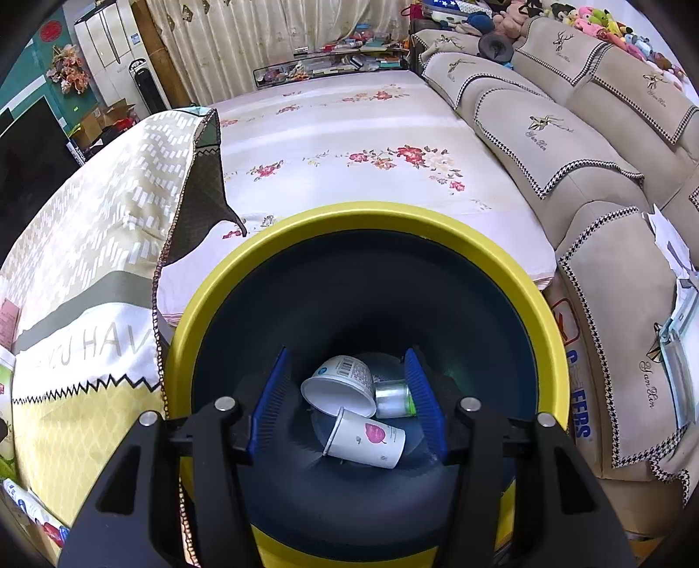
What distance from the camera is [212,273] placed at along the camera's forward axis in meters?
0.162

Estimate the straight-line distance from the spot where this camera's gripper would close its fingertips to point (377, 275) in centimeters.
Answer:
8.6

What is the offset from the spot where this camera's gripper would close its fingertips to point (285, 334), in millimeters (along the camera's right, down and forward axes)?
(-49, 1, 79)

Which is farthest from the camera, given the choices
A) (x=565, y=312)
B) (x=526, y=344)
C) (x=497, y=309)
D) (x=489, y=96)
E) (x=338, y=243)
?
(x=489, y=96)

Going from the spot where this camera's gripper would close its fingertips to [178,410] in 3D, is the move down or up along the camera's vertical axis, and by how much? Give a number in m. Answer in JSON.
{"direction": "down", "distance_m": 0.035}

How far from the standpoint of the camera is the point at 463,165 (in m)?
0.899

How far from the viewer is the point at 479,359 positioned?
0.568 feet

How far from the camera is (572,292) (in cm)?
56.5

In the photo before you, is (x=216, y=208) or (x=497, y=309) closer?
(x=497, y=309)

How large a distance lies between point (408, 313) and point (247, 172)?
1063 millimetres

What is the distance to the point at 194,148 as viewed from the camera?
24.6cm

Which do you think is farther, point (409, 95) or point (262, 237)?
point (409, 95)

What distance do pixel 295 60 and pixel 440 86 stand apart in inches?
51.72

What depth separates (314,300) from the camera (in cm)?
20.7

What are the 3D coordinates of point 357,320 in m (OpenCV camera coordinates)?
(0.009, 0.028, 0.221)

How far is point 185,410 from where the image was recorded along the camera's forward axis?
0.417 feet

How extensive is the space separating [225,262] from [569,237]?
81.7cm

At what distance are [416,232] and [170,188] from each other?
0.221 metres

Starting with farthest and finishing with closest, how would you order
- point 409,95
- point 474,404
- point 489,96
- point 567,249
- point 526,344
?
1. point 409,95
2. point 489,96
3. point 567,249
4. point 526,344
5. point 474,404

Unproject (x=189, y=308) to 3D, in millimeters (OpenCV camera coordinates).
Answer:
(-100, 14, 150)

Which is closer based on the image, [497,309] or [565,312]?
[497,309]

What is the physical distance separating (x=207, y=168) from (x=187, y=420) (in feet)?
1.244

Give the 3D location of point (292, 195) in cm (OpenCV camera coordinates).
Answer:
(-18.8, -31.6, 88.6)

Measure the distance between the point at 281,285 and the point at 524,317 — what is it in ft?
0.538

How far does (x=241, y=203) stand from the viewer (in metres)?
0.904

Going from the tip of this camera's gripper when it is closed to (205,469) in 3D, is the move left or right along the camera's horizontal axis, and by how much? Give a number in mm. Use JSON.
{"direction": "left", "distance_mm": 35}

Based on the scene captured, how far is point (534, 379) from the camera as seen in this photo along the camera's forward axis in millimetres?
122
